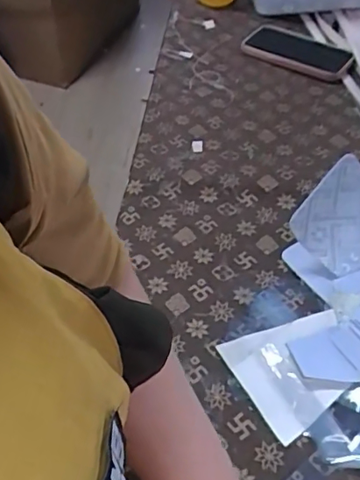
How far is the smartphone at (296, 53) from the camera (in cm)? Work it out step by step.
Edges: (246, 36), (348, 70)
Actual span across the line of sight ≈ 17.0 cm
Apparent span = √((348 - 246)² + (70 - 36)²) = 108 px
Focal length ≈ 530 px
Distance from the camera = focal length · actual span / apparent span = 530 · 17.0 / 108 = 83.4 cm
